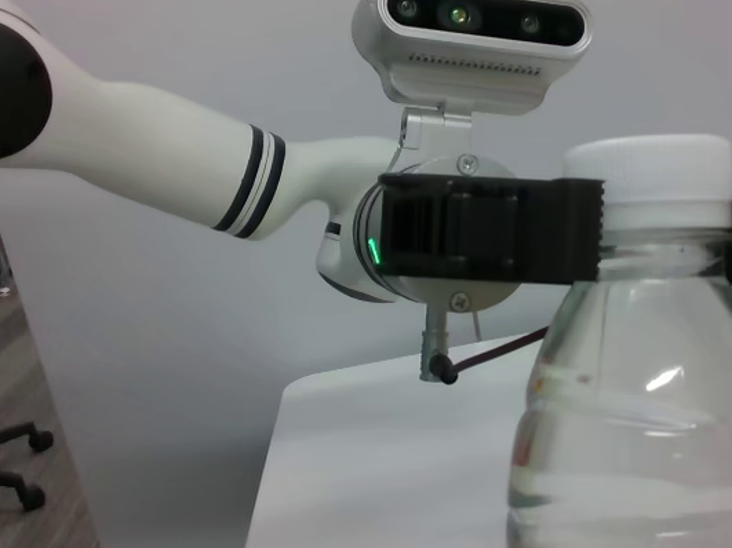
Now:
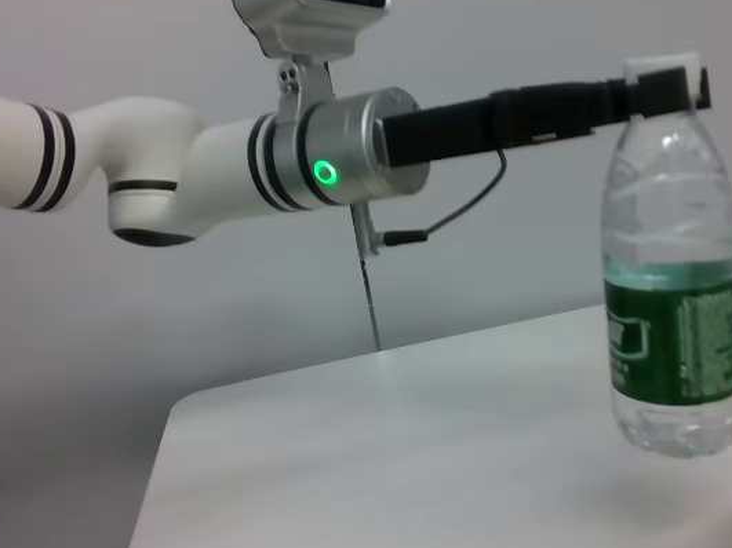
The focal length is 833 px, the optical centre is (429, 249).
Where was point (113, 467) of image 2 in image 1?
[227, 444]
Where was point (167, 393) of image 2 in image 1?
[278, 375]
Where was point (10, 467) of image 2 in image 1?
[133, 441]
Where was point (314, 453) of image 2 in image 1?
[421, 439]
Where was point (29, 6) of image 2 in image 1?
[154, 6]
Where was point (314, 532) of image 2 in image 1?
[425, 516]
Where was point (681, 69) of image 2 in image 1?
moved
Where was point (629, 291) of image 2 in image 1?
moved
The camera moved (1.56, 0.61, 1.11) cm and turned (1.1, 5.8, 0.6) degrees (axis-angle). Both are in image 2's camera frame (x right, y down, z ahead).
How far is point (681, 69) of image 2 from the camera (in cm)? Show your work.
In image 1: it moved, so can't triangulate
Estimated depth ~ 35.7 cm
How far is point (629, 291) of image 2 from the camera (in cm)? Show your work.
In image 1: it moved, so can't triangulate
Estimated depth ~ 37.9 cm
